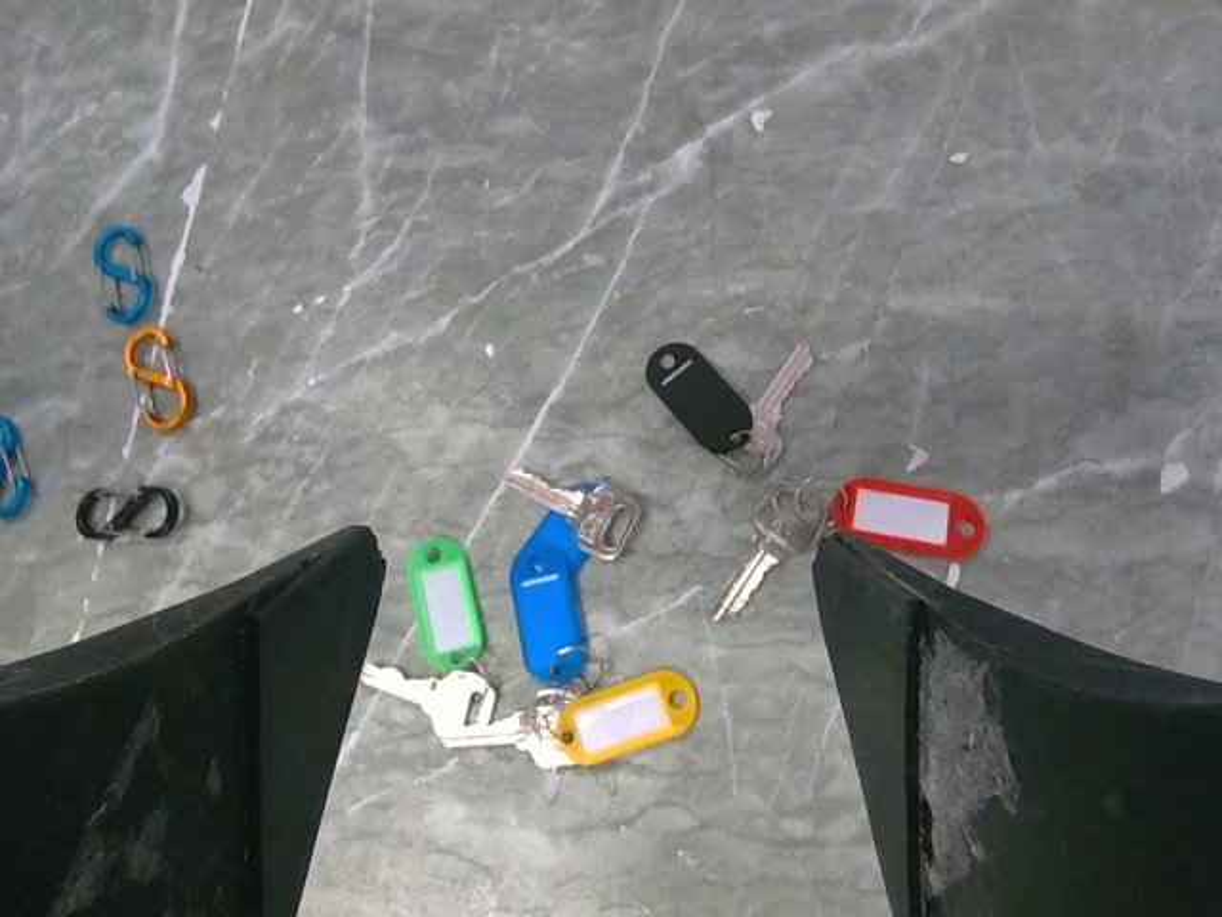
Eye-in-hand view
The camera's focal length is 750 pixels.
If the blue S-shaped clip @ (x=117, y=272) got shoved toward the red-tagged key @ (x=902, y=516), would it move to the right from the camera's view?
Yes

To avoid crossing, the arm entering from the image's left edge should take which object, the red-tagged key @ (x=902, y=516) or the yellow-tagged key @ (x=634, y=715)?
The yellow-tagged key

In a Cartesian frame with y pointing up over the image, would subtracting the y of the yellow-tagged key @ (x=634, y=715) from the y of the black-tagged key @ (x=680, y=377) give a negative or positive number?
Positive

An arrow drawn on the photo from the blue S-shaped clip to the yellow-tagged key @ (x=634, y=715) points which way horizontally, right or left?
Right

